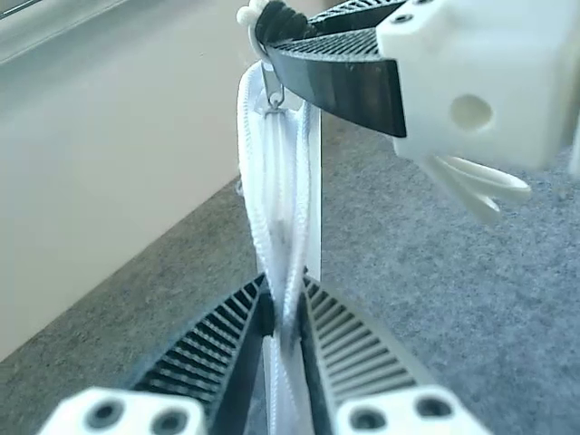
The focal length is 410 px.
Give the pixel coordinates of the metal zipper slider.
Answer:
(274, 95)

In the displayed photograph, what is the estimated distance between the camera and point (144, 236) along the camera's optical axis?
1.674 feet

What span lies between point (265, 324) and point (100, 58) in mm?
402

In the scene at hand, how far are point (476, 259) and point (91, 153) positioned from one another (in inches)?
15.46

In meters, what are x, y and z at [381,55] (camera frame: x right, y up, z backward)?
(0.023, 0.041, -0.105)

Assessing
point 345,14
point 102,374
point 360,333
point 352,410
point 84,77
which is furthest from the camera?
point 84,77

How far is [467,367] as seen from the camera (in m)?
0.259

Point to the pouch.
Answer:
(279,208)

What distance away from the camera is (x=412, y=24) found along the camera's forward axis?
0.312 feet

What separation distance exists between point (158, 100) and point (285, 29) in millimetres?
357

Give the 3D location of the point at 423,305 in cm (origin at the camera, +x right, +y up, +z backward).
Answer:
(9.9, -6.5, -30.4)

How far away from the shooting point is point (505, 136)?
0.300 feet

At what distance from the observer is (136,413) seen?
0.069m

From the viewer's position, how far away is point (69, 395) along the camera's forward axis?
36.9 cm

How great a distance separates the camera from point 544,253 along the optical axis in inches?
11.81

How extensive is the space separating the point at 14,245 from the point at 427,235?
406mm

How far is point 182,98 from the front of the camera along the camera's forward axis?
49.2 centimetres

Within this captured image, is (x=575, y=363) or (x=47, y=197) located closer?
(x=575, y=363)
